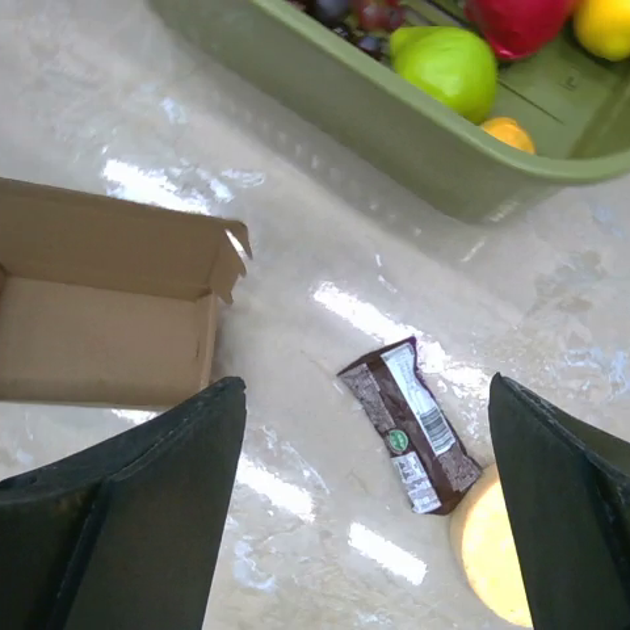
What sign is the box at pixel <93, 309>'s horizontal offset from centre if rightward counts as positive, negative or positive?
negative
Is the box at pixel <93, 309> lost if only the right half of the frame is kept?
yes
